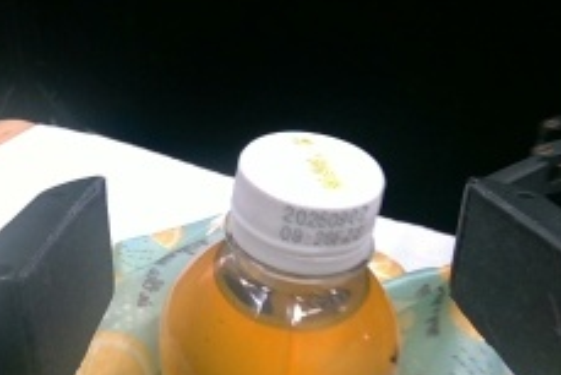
Jaw opening for the white cap? (in meters)
Approximately 0.028 meters.
dist the white cap at <309, 177> to the orange bottle at <280, 327>? (in meters)
Approximately 0.031 meters.
